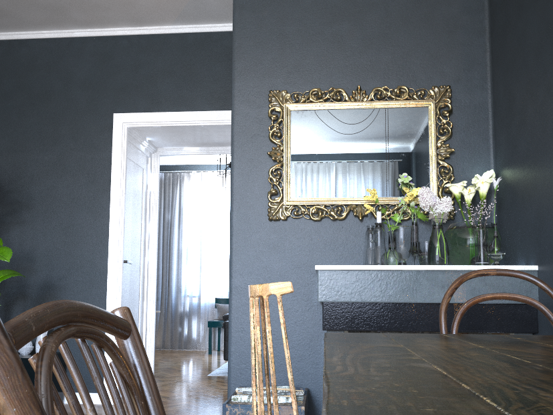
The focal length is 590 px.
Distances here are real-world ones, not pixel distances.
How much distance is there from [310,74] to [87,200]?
7.24ft

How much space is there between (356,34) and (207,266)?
6085 millimetres

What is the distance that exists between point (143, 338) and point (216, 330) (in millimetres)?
3675

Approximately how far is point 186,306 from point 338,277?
264 inches

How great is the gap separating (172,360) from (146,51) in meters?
4.20

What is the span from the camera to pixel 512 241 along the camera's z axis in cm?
303

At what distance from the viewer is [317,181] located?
3.41 meters

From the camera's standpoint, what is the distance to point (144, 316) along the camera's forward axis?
5393mm

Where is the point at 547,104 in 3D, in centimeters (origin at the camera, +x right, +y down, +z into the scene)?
(116, -44, 258)

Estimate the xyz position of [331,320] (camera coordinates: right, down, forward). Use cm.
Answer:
(25, 52, 274)

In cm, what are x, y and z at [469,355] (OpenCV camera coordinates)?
(34, 26, 104)

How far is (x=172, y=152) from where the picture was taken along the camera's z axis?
5694 millimetres

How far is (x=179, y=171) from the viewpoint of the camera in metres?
9.41

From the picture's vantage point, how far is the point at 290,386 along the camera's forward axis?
3.35 ft

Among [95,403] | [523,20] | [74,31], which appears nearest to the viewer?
[523,20]

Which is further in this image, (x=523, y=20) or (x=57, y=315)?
(x=523, y=20)

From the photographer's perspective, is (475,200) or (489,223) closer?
(489,223)

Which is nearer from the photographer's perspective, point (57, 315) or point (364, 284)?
point (57, 315)

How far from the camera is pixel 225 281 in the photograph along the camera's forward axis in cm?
906

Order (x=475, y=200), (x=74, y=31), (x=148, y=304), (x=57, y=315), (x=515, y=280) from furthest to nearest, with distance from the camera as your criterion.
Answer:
(x=148, y=304) → (x=74, y=31) → (x=475, y=200) → (x=515, y=280) → (x=57, y=315)

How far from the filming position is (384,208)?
11.0 feet

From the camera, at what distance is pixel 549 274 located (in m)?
2.53

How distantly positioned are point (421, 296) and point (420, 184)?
0.86 metres
